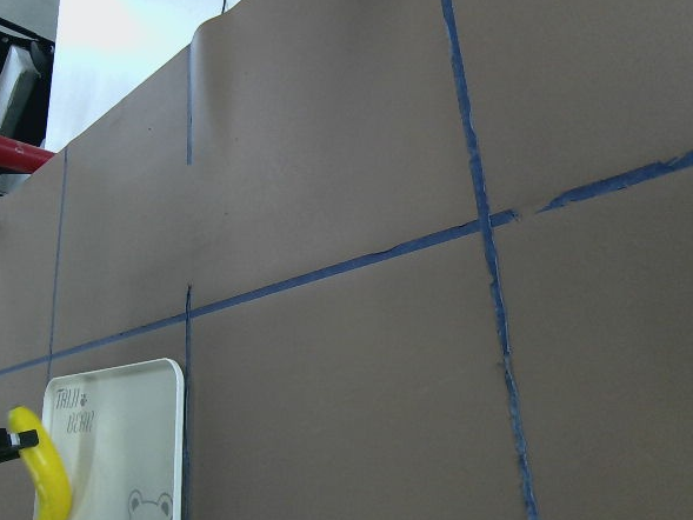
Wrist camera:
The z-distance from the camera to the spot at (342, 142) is 0.546 m.
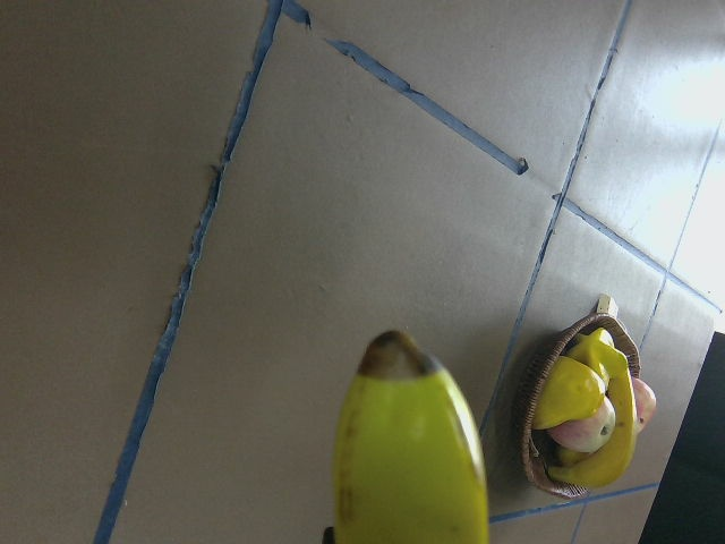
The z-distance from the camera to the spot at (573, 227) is 0.627 m.
